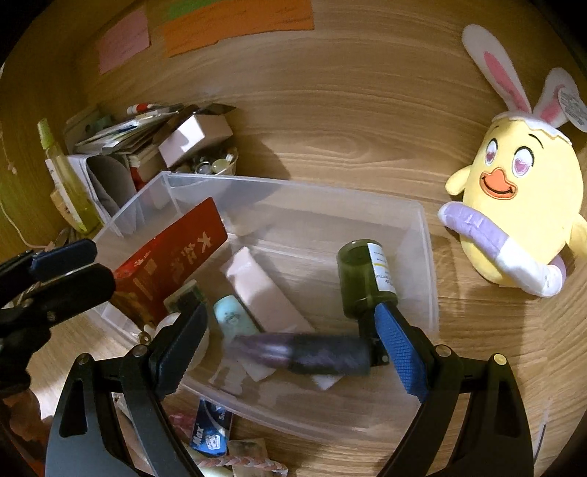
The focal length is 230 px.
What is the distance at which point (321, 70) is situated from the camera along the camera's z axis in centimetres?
19.8

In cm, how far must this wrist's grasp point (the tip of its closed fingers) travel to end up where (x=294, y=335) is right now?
2.3

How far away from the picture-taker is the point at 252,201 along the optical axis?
0.664 feet

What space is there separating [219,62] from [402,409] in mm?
400

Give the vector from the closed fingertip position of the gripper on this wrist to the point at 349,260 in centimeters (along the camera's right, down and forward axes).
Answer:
(4.5, -2.4, 3.8)

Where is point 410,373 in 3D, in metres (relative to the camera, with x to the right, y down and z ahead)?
(0.046, 0.049, 0.066)

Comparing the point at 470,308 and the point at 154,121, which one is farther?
the point at 154,121

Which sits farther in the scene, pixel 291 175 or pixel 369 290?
pixel 291 175

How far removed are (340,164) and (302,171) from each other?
0.05m

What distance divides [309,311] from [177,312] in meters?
0.11

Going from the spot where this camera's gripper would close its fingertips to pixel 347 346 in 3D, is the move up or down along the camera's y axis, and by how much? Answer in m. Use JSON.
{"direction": "down", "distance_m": 0.025}

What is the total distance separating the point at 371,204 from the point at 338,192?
28mm

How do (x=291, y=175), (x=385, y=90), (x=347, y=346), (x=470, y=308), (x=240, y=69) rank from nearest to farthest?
1. (x=347, y=346)
2. (x=470, y=308)
3. (x=385, y=90)
4. (x=240, y=69)
5. (x=291, y=175)

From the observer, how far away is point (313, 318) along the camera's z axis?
17.5cm

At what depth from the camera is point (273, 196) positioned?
0.621 feet

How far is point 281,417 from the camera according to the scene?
0.12m

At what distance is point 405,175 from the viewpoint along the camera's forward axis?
26.1cm

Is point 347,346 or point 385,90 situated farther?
point 385,90

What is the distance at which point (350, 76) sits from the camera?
7.64 inches

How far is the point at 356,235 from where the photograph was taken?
0.20m

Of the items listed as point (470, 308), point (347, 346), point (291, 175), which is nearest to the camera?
point (347, 346)

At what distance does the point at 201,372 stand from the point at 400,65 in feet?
1.14

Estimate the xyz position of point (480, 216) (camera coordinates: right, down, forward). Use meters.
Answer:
(0.158, -0.023, 0.137)

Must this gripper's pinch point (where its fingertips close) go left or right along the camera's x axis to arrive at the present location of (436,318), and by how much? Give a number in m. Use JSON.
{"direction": "right", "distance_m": 0.073}

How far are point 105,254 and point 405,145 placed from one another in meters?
0.34

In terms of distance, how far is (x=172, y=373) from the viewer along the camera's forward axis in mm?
68

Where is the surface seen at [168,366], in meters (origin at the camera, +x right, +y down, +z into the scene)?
(-0.045, 0.046, 0.067)
